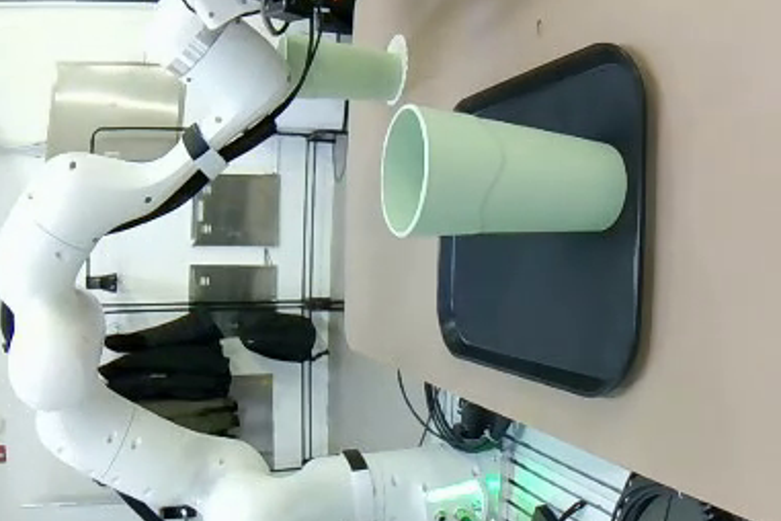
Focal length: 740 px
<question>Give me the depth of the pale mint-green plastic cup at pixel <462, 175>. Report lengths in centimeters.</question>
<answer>44.8 centimeters</answer>
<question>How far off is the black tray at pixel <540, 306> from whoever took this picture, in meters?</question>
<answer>0.633 meters</answer>
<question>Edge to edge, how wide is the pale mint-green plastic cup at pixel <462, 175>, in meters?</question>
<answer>0.073 meters</answer>
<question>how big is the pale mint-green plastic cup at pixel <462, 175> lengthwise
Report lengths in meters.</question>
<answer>0.171 meters</answer>
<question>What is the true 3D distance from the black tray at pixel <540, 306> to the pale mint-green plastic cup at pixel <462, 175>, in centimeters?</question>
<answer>20.7 centimeters</answer>
